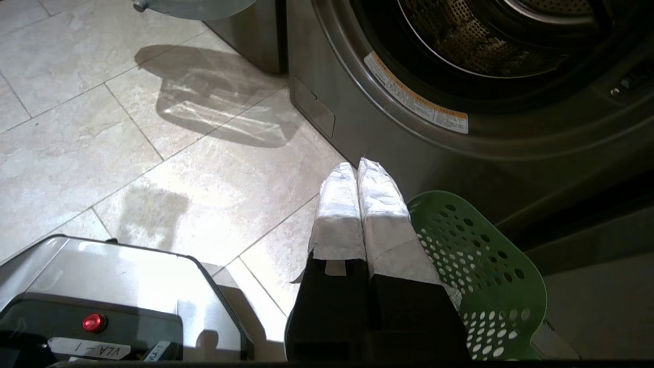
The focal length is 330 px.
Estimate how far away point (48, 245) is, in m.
0.538
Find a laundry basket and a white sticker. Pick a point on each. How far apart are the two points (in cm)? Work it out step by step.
Laundry basket: pixel (484, 267), depth ~ 63.2 cm
White sticker: pixel (450, 119), depth ~ 59.0 cm
Difference in the image plane ~ 28.8 cm
Depth difference = 63.2 - 59.0 = 4.2 cm
Straight-line distance = sqrt(difference in the image plane**2 + depth difference**2) = sqrt(28.8**2 + 4.2**2) = 29.1 cm
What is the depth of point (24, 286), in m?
0.506
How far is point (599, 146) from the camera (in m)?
0.417
